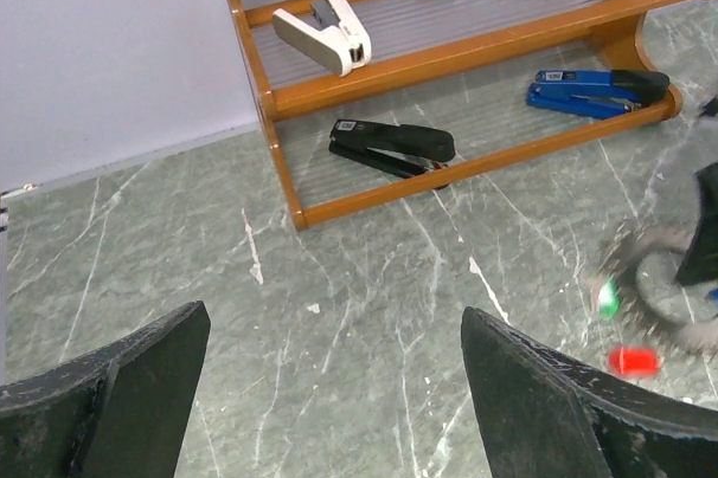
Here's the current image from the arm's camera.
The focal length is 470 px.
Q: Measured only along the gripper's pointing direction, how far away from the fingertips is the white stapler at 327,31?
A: About 345 millimeters along the axis.
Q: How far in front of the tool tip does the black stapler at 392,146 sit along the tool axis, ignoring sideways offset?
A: 359 millimeters or so.
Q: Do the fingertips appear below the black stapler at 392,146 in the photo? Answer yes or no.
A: Yes.
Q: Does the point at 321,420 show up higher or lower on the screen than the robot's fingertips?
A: The point at 321,420 is lower in the photo.
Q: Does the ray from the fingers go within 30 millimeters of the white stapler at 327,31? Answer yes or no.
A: No
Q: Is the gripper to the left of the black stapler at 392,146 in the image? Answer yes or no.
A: Yes
